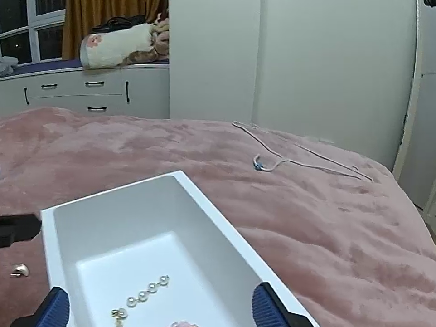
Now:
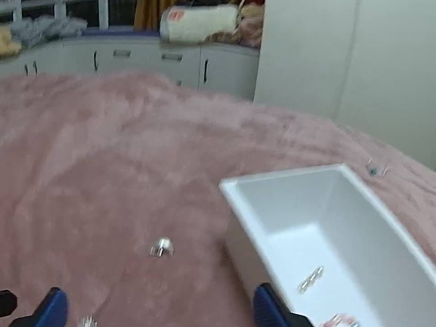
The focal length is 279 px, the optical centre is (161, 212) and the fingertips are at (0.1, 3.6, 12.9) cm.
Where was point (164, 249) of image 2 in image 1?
[20, 272]
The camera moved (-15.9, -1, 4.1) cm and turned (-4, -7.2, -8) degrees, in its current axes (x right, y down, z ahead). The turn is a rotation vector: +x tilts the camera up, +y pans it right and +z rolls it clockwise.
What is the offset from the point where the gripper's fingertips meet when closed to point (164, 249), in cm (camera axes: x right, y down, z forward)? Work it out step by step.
Same point in image 1: (20, 272)
Lens distortion: too large to triangulate
Depth ≈ 32.9 cm
Right of the camera = (x - centre x) * depth / focal length = (164 - 161) * 32.9 / 279 = 0.4 cm
Down from the camera = (y - centre y) * depth / focal length = (249 - 212) * 32.9 / 279 = 4.4 cm
From the fingertips = (right, down, depth) - fingertips = (0.4, 4.4, 32.9) - (0.1, 3.6, 12.9) = (0.3, 0.8, 20.0) cm
Between the fingers? no
